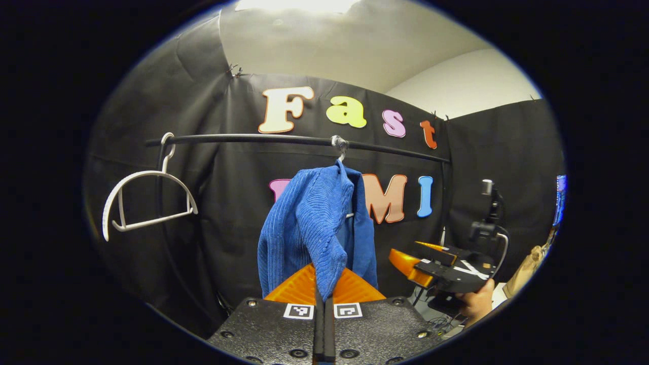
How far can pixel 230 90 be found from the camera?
25.06 inches

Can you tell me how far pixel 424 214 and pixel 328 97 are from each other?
94.3cm

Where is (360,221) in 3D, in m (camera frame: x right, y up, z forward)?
(0.076, -0.087, 0.324)

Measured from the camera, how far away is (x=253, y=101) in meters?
0.667

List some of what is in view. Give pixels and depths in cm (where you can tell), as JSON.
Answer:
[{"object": "black rail", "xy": [243, 138], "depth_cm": 25.9}, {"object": "blue corduroy jacket", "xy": [309, 228]}, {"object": "empty white hanger", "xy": [147, 200]}]

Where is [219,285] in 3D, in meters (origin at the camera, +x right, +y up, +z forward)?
(-0.483, -0.529, 0.487)

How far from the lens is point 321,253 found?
0.393 ft

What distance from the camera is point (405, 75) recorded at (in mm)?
1493

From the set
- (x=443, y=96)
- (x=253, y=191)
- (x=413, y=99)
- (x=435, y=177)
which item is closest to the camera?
(x=253, y=191)

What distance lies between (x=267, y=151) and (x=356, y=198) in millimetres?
507

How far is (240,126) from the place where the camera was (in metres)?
0.647

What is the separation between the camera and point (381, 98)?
33.72 inches

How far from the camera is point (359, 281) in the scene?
3.96 inches

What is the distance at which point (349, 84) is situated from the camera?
0.807 metres

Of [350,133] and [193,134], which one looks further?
[350,133]

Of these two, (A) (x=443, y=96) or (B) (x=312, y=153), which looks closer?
(B) (x=312, y=153)

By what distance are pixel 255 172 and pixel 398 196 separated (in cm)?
71.2

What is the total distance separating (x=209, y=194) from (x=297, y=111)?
0.592m
